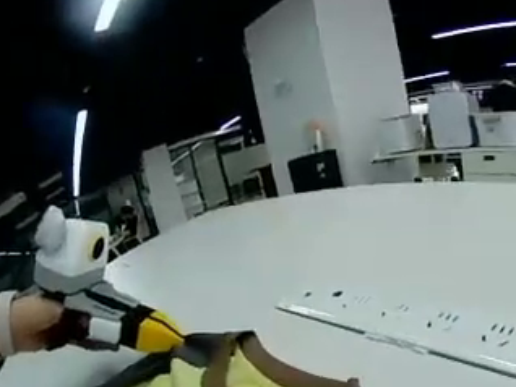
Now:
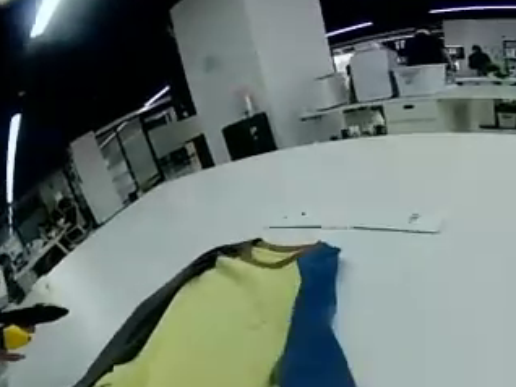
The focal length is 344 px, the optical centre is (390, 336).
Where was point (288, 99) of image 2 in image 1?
[360, 139]
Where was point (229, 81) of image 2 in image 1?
[300, 112]
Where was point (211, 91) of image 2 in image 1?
[281, 120]
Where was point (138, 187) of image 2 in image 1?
[206, 208]
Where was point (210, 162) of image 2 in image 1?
[273, 193]
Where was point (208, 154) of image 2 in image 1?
[273, 185]
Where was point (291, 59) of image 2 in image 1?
[366, 95]
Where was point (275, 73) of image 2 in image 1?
[348, 108]
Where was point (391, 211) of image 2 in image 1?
[500, 317]
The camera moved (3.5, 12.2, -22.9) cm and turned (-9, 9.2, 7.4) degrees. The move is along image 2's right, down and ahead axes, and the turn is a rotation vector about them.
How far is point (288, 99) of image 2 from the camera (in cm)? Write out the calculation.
Match in image 1: (360, 139)
Lens distortion: too large to triangulate
Depth by eye ≈ 223.5 cm
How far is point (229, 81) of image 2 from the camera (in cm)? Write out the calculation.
Match in image 1: (300, 112)
Lens distortion: too large to triangulate
Depth by eye ≈ 205.5 cm
